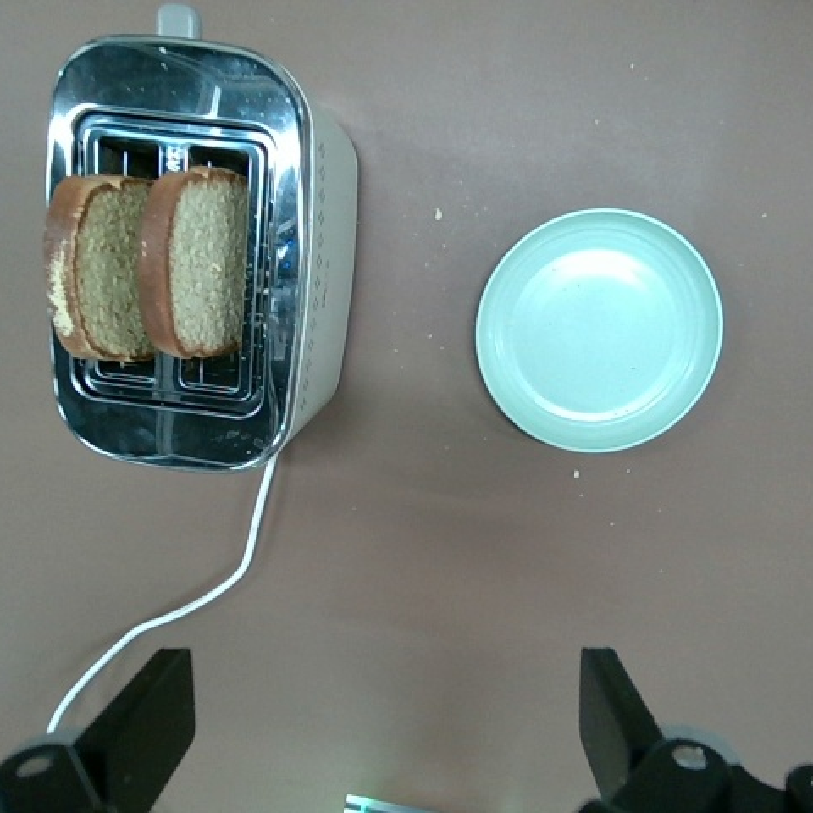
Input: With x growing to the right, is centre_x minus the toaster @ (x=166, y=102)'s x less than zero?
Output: no
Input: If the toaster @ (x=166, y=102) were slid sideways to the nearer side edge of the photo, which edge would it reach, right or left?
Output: left
